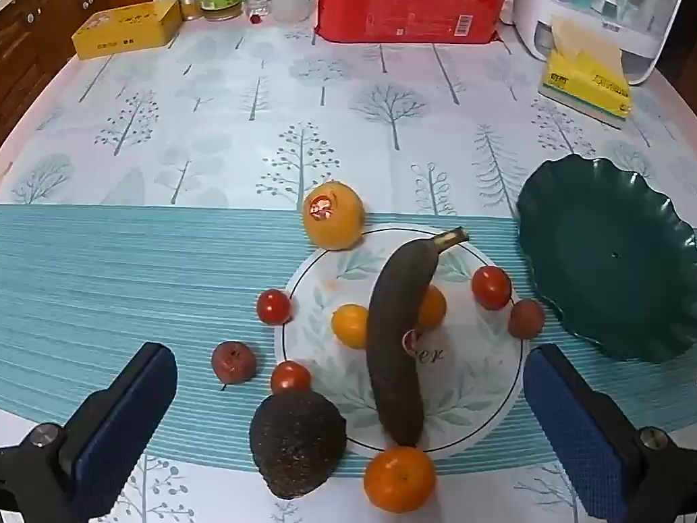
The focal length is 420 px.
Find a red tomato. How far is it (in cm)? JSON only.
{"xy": [491, 285], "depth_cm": 31.3}
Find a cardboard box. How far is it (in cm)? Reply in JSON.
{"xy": [139, 26], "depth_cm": 55.2}
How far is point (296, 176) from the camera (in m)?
0.411
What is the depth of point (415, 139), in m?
0.450
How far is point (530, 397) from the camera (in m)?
0.104
